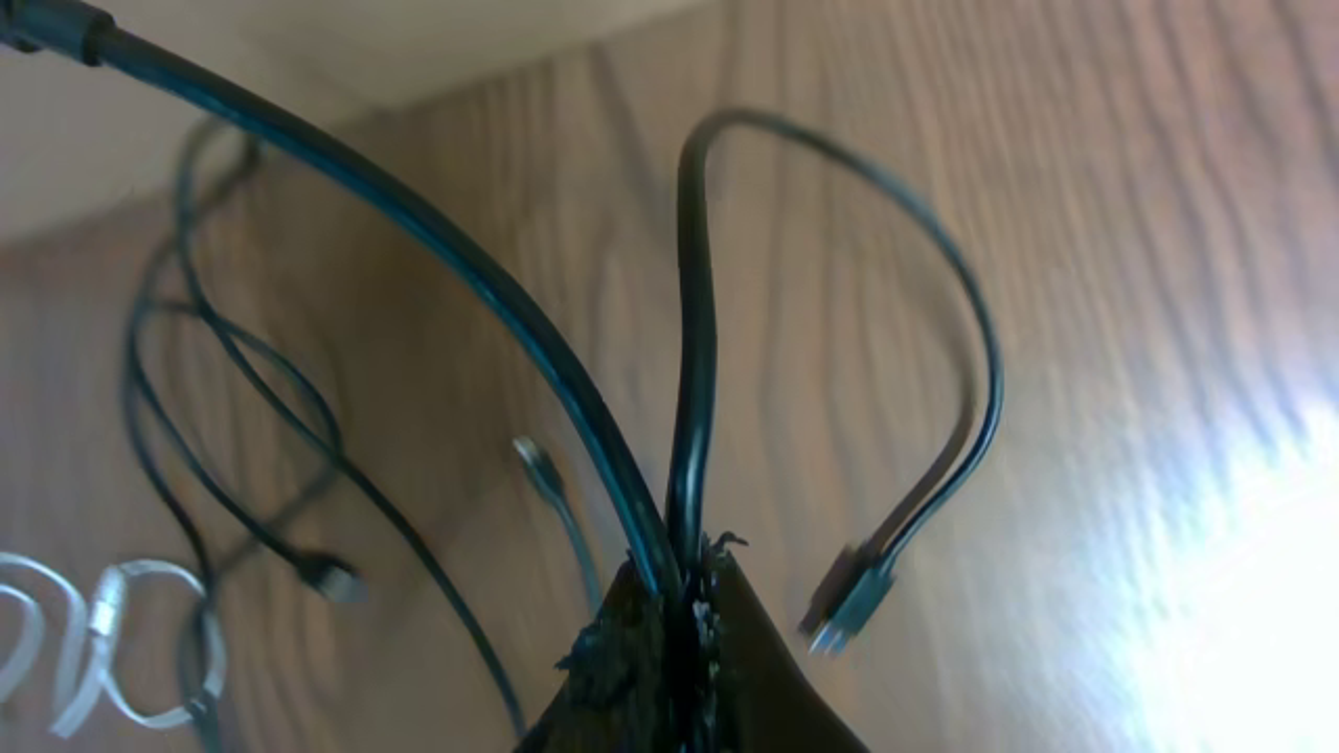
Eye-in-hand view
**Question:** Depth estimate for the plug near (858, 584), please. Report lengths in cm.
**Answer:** The camera is 25.7 centimeters from the plug near (858, 584).

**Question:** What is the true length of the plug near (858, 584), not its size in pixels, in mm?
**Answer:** Best guess, 45 millimeters.

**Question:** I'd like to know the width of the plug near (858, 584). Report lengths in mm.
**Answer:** My estimate is 21 millimeters.

